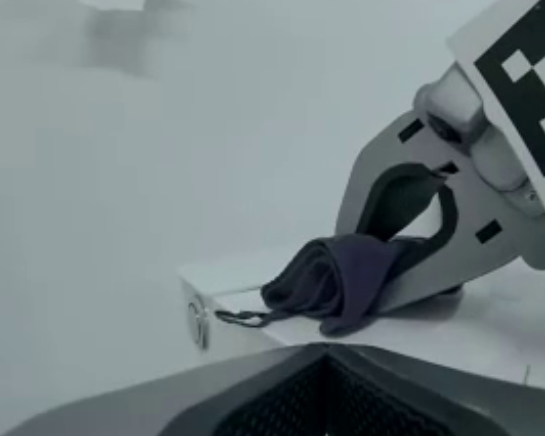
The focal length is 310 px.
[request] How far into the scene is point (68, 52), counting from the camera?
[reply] about 431 millimetres
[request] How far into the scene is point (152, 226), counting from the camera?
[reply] about 498 millimetres
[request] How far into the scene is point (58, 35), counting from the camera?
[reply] about 420 millimetres
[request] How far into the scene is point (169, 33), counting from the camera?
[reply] about 501 millimetres
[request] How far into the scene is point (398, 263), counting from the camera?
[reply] about 157 millimetres
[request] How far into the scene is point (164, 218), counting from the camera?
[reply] about 507 millimetres
